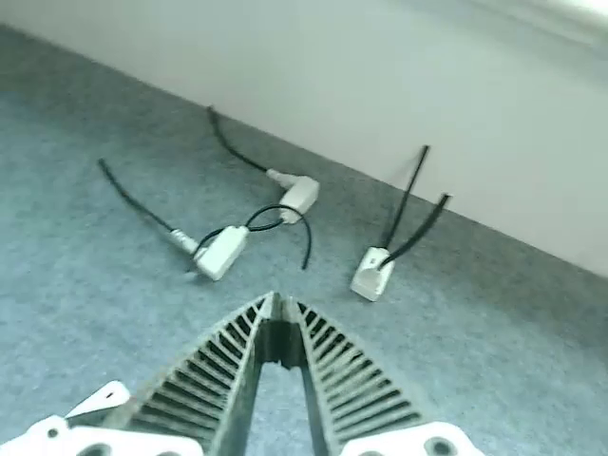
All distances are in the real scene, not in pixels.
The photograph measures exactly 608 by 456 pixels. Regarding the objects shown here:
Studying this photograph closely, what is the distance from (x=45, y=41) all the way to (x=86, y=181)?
260 millimetres

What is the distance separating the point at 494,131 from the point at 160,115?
1.287 feet

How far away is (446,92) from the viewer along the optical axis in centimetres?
39.0

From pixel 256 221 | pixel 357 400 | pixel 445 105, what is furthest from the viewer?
pixel 256 221

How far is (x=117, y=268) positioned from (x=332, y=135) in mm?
260

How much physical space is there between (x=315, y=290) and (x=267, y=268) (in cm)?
5.5

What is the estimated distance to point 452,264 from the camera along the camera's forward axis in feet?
1.573

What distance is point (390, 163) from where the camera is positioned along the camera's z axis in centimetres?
48.0

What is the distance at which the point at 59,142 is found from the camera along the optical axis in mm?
492

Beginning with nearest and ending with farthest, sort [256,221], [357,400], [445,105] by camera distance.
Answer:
[357,400]
[445,105]
[256,221]

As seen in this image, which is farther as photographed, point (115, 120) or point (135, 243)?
point (115, 120)

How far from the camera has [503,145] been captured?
0.415 metres

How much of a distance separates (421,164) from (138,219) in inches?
12.06

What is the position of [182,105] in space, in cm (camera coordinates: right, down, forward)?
(-17.3, -16.0, 55.7)

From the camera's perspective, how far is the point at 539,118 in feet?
1.248

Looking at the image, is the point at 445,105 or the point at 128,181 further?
the point at 128,181

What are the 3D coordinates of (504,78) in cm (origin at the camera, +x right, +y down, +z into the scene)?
(15.9, -12.7, 36.2)

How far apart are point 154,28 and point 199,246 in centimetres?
23.0

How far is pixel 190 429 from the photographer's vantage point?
0.082 meters

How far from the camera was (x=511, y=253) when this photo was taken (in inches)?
19.69

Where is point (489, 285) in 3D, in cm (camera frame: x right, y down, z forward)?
(19.0, 6.2, 47.1)

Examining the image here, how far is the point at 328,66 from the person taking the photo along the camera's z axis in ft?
1.340

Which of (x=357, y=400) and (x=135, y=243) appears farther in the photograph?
(x=135, y=243)
